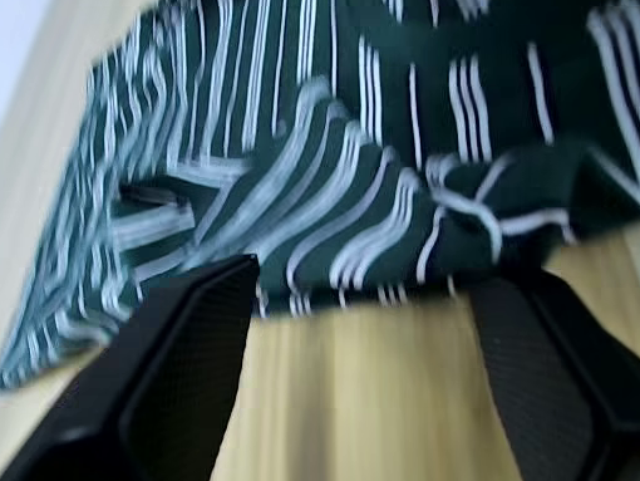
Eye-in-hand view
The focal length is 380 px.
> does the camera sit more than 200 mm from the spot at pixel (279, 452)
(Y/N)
N.
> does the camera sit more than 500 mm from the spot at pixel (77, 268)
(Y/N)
N.
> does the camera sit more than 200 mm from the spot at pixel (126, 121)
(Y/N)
Y.
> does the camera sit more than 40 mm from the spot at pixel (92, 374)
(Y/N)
Y.
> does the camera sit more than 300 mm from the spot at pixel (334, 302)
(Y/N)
N.
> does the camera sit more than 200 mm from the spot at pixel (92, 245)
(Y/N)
Y.
